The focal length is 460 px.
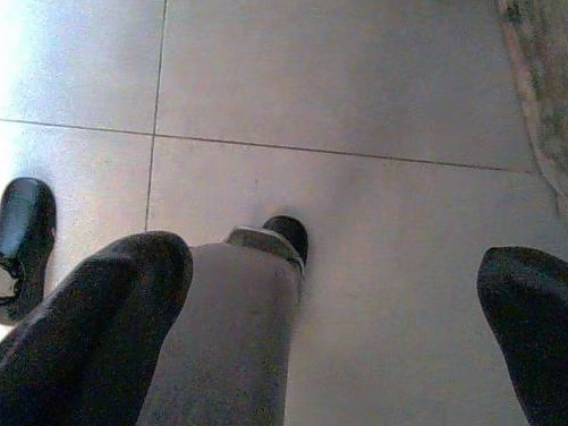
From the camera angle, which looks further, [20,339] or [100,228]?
[100,228]

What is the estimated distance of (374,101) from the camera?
0.577 m

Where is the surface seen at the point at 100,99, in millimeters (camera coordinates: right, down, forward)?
(-232, -144, 586)

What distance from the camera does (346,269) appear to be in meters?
0.585

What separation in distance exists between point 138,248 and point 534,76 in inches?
24.68

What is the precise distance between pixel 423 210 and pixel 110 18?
46.0 centimetres

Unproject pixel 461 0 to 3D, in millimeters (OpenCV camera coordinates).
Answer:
(221, -264, 569)

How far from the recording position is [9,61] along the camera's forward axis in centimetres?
58.3

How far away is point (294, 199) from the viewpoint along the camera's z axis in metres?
0.584

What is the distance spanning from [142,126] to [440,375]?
0.499 m

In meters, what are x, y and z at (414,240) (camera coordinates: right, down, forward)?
(0.166, 0.035, 0.580)

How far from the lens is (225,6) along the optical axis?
0.575 m

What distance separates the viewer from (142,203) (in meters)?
0.592

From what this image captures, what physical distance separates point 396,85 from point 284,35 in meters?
0.154

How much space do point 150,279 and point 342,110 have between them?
0.525 meters

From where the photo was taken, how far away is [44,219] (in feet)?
1.926

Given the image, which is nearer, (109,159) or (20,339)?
(20,339)

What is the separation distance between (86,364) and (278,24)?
1.881ft

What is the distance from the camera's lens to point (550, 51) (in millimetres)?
572

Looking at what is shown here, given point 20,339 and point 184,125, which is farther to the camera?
point 184,125

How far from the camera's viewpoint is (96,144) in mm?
589
